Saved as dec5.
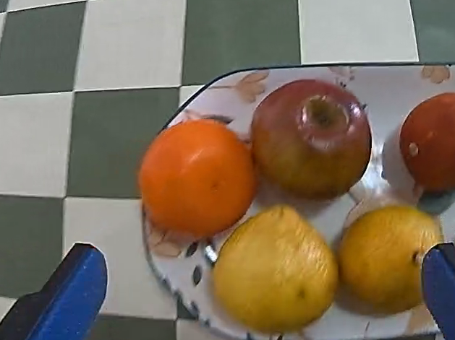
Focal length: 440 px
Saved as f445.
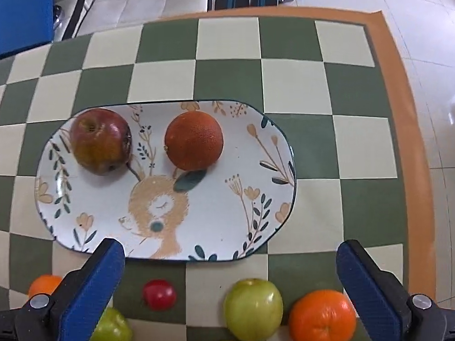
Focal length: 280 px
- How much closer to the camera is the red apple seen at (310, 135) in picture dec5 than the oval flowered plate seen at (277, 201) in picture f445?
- 5.1 cm
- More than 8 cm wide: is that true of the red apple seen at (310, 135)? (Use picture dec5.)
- no
